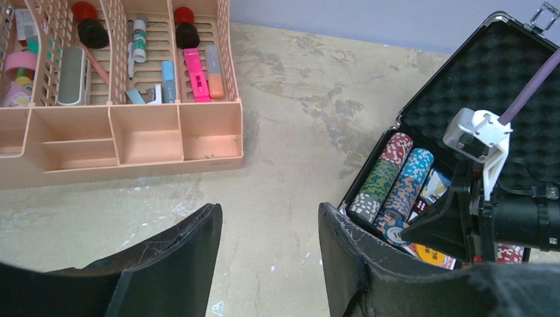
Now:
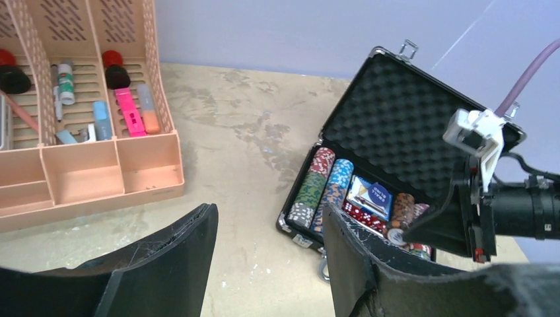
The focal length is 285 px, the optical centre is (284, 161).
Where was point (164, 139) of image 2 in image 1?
[226, 106]
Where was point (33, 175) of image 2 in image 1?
[102, 132]
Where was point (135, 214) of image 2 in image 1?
[191, 182]
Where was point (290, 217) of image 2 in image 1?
[353, 209]
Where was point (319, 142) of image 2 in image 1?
[396, 126]
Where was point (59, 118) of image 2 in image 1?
[130, 76]
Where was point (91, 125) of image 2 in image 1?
[158, 86]
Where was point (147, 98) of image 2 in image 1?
[214, 61]
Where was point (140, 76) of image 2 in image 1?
[209, 36]
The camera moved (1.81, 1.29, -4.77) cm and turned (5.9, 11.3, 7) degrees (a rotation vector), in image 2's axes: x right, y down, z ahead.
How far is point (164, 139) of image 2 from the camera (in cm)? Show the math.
Same point in image 1: (226, 106)
Lens distortion: small
Corrected for the turn = (226, 106) rotated by (-5.9, -11.3, -7) degrees = (161, 145)
Disparity in y = 145 - 139 = 6 px, too small to triangulate
Depth by eye ≈ 41.7 cm
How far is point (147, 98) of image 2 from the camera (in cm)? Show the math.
Same point in image 1: (214, 61)
Lens distortion: small
Corrected for the turn = (214, 61) rotated by (-5.9, -11.3, -7) degrees = (143, 100)
Disparity in x = 143 - 147 = -4 px, too small to triangulate
Depth by eye ≈ 52.5 cm
